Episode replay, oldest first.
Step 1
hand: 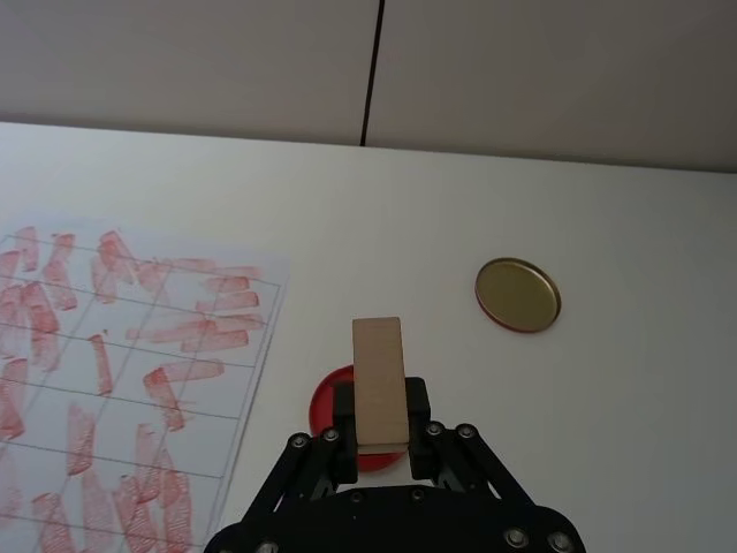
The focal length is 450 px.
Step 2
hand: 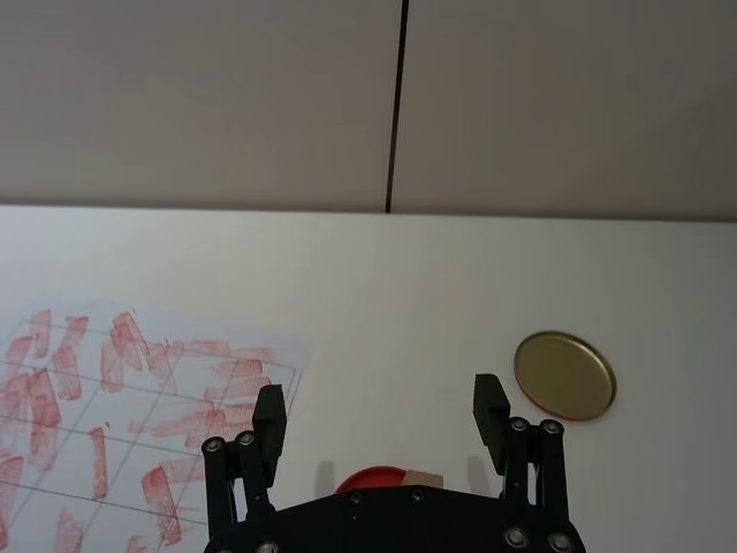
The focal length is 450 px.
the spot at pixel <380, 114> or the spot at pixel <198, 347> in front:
The spot at pixel <198, 347>.
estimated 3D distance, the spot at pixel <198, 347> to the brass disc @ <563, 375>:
24.6 centimeters.
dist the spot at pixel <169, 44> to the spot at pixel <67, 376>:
23.2 centimeters.
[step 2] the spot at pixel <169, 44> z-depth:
31.2 centimeters.
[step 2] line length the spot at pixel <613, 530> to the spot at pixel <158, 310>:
31.5 centimeters.
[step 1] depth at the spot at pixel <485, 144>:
43.6 centimeters.
